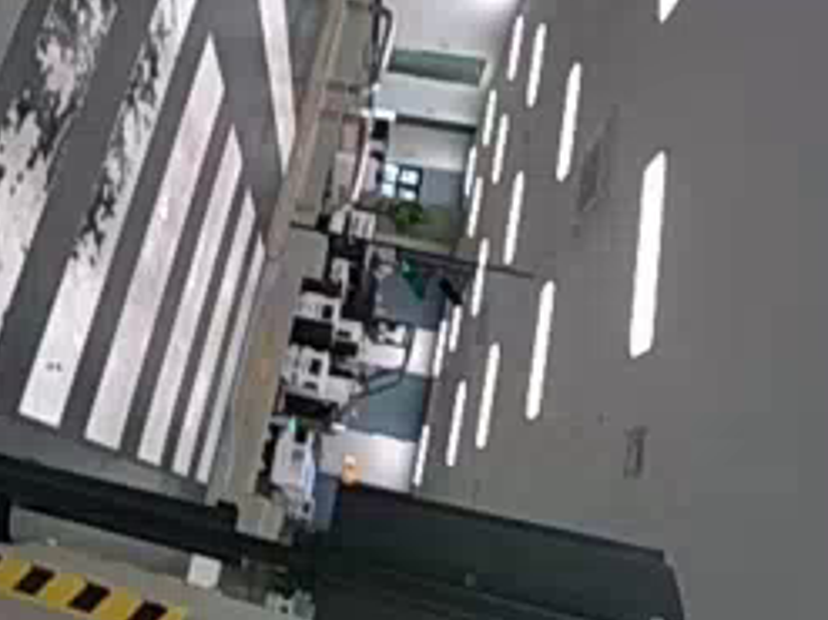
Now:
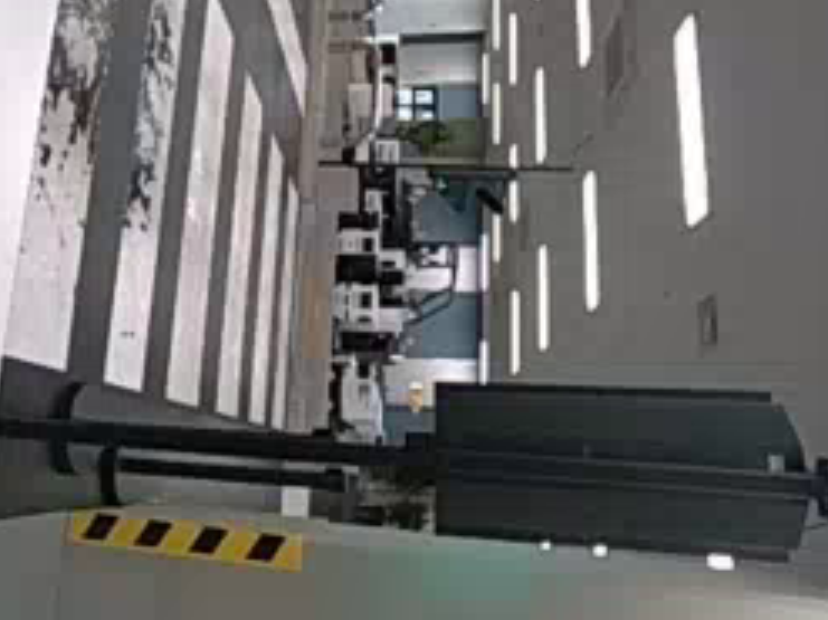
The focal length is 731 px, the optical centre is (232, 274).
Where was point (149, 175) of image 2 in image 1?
[108, 211]
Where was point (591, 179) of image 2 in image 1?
[550, 289]
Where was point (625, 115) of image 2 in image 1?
[590, 234]
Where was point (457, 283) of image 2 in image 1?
[409, 364]
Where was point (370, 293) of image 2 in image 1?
[321, 360]
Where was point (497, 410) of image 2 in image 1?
[392, 523]
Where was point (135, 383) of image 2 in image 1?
[53, 418]
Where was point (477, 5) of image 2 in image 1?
[474, 100]
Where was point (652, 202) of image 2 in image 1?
[601, 324]
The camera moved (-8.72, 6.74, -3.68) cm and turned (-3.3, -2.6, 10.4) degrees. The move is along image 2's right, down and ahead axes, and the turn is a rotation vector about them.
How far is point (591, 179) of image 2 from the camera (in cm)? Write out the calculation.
Same point in image 1: (550, 289)
Lens distortion: small
Corrected for the turn = (550, 289) rotated by (3.3, 2.6, -10.4) degrees = (585, 185)
Shift in x = 585 - 591 = -6 px, too small to triangulate
Estimated depth ≈ 664.2 cm
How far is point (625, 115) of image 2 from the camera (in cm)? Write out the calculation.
Same point in image 1: (590, 234)
Lens distortion: small
Corrected for the turn = (590, 234) rotated by (3.3, 2.6, -10.4) degrees = (617, 121)
Shift in x = 617 - 625 = -8 px, too small to triangulate
Estimated depth ≈ 583.1 cm
